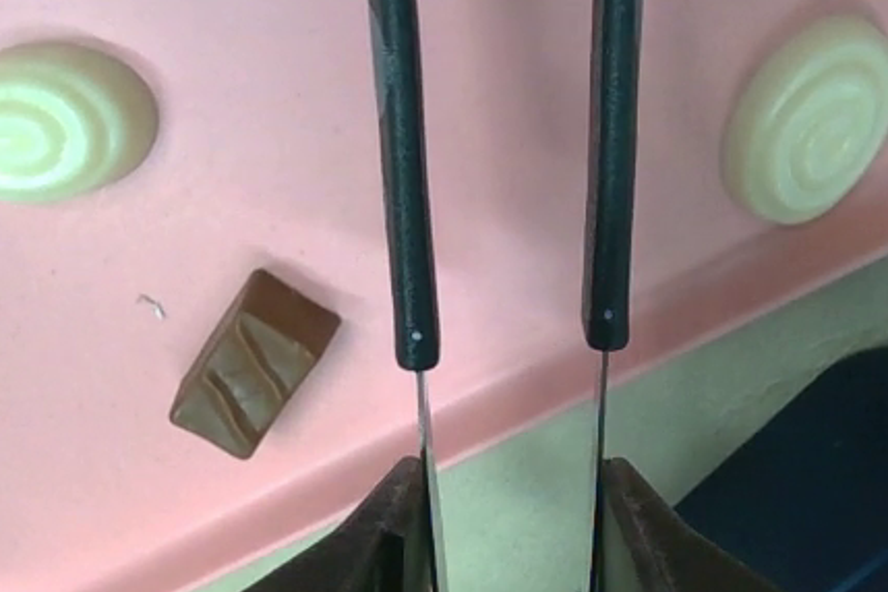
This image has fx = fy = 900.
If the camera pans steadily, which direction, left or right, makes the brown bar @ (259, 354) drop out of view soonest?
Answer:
right
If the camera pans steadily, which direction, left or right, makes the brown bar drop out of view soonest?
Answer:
right
